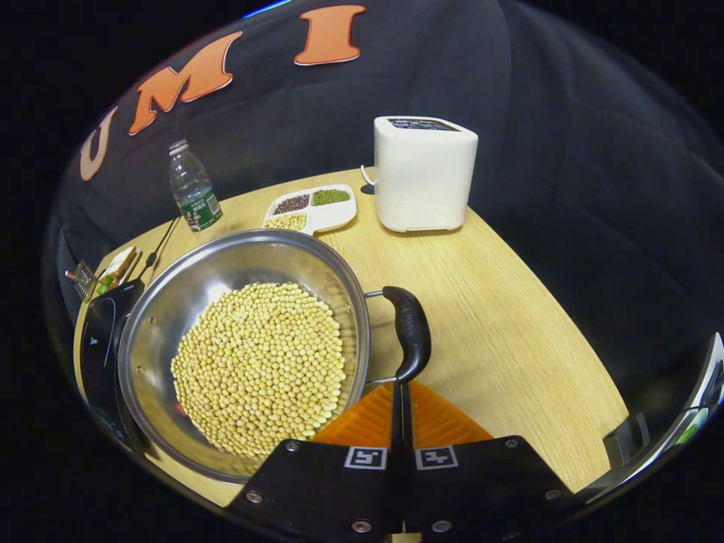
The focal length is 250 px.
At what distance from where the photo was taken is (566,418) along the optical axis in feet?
0.373

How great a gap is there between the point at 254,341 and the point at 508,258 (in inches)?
12.50

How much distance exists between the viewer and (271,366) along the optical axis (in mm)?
193

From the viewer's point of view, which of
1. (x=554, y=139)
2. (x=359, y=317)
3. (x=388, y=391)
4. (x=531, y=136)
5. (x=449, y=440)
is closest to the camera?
(x=449, y=440)

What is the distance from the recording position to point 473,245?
0.293 metres

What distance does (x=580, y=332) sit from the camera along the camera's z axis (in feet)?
0.572

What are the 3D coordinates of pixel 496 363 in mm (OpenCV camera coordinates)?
(117, 93, 175)

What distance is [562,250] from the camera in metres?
0.487

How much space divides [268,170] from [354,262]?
17.92 inches

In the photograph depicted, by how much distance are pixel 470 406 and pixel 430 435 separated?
0.108m

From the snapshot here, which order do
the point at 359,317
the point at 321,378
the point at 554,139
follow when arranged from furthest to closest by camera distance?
the point at 554,139, the point at 321,378, the point at 359,317

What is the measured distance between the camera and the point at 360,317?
0.497 feet

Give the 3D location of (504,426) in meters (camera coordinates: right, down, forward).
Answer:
(0.108, 0.143, 0.130)

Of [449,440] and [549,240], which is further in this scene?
[549,240]

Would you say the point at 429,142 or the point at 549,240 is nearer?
the point at 429,142

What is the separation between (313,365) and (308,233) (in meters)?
0.201

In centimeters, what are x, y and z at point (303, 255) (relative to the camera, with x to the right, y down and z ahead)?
(-5.7, -1.8, 22.8)

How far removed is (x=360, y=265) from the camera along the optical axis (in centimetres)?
28.6

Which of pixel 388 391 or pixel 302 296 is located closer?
pixel 388 391

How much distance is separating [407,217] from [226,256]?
0.224 m

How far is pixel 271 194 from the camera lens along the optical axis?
0.472 metres

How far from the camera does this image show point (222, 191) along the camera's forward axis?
0.545m

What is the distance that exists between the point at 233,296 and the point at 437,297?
0.750 ft
